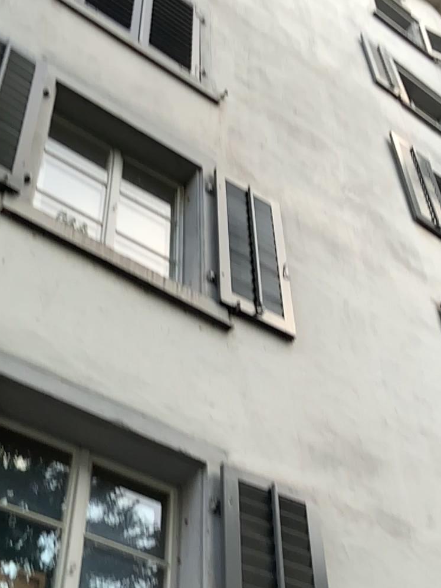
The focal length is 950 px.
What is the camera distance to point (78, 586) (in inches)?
148

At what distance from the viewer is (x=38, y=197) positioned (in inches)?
196

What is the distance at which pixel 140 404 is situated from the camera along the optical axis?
4389mm

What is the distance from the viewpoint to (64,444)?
13.8 feet

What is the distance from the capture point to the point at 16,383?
4.04 meters

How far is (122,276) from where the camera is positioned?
5022 millimetres

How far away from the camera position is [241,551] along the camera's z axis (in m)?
4.11

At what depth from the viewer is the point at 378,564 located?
4.67m
